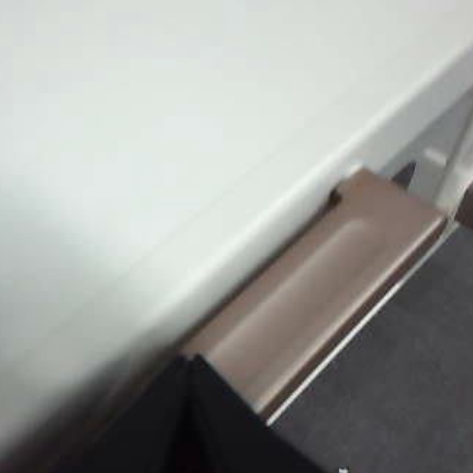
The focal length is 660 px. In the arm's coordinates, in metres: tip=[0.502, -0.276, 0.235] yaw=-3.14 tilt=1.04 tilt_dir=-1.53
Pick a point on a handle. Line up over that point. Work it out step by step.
Handle: at (322, 290)
Where the gripper would land: (194, 419)
Gap right in the picture ≈ 0.031 m
Gap up in the picture ≈ 0.038 m
Picture right, in the arm's axes = (cos(yaw), sin(yaw)) = (cos(-3.14), sin(-3.14)) = (-1.000, -0.002)
Picture up, in the arm's axes = (-sin(yaw), cos(yaw)) = (0.002, -1.000)
Move = gap right × picture right + gap up × picture up = 0.031 × (-1.000, -0.002) + 0.038 × (0.002, -1.000) = (-0.031, -0.038) m
Target = tip + move = (0.502, -0.276) + (-0.031, -0.038) = (0.471, -0.314) m
Distance to move = √((-0.031)² + (-0.038)²) = 0.049 m
Lined up before the move (within 0.02 m)? 0.049 ≥ 0.02, so no
